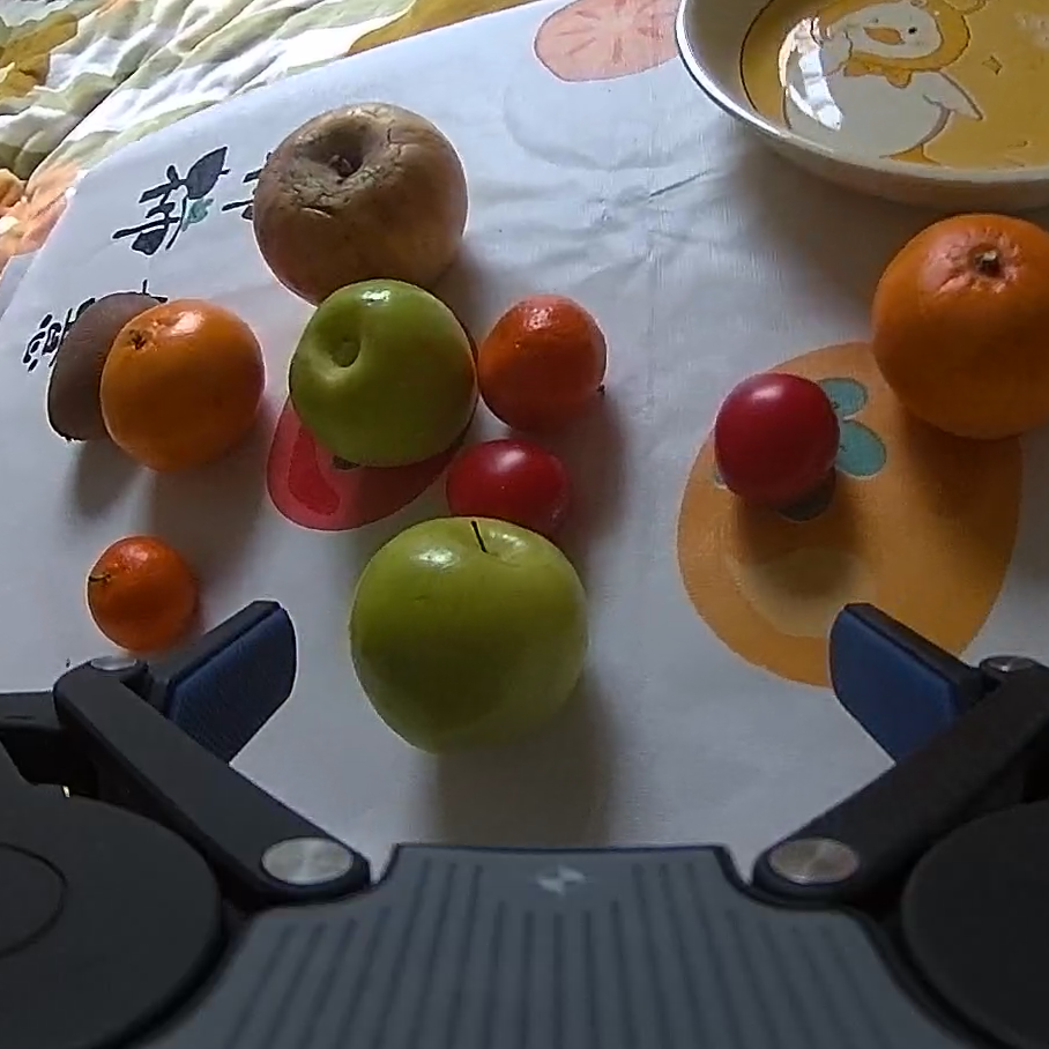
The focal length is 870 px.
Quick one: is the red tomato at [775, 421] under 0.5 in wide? no
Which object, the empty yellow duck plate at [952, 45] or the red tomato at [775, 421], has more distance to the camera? the empty yellow duck plate
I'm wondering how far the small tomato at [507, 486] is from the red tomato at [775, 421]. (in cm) approximately 7 cm
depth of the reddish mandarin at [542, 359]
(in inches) approximately 9 in
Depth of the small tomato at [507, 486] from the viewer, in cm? approximately 22 cm
